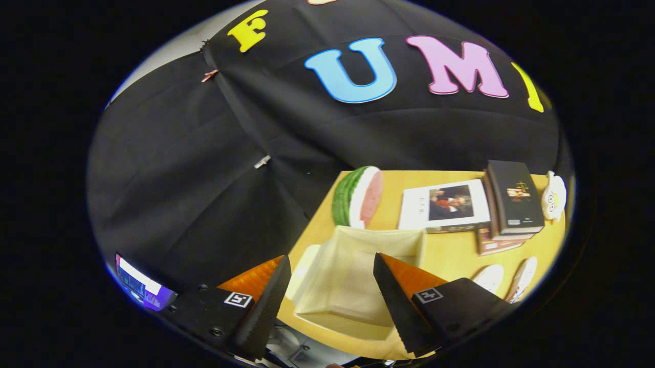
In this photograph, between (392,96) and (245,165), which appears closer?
(392,96)

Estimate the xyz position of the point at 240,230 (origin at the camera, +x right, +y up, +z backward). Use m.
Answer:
(-0.548, -0.274, -0.870)

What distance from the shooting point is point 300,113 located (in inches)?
29.25

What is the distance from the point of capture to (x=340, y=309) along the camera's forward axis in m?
0.360

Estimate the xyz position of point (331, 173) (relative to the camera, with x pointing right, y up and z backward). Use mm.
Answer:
(-6, 124, -1014)

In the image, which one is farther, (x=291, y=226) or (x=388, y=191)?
(x=291, y=226)

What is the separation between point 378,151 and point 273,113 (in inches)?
24.07

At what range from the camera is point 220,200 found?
2.620 ft

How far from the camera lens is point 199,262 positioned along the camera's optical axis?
61.4 cm

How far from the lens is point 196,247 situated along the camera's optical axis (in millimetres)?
629

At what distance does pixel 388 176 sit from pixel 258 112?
836 millimetres

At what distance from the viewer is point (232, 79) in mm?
625

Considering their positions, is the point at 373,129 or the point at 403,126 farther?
the point at 373,129

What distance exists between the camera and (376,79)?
0.507 m

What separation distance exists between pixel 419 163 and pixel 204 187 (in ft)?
3.709

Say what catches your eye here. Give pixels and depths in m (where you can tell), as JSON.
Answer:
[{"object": "yellow table", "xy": [450, 255], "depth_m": 0.355}, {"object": "cream storage box", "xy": [348, 276], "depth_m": 0.441}, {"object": "lit screen", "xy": [140, 289]}]

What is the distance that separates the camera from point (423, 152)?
686 mm

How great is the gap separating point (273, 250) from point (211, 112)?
1.099 m
